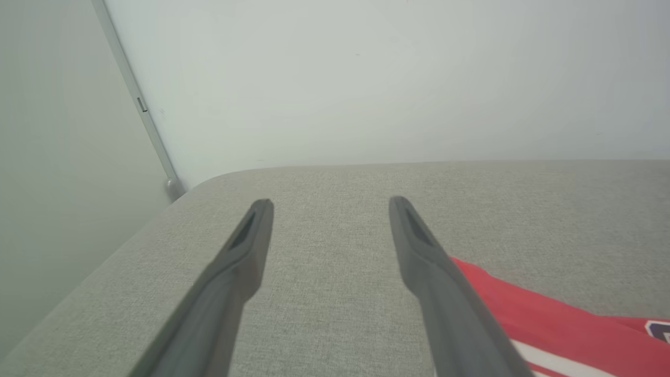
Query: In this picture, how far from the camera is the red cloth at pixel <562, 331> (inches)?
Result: Roughly 7.6 inches
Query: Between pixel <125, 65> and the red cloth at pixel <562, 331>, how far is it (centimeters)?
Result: Roughly 93.4 centimeters
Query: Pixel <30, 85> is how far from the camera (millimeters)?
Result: Roughly 523 millimeters
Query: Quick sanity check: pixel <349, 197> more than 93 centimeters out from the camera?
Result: No
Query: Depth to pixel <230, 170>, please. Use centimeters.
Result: Roughly 81.6 centimeters
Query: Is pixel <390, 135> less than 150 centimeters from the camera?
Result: Yes
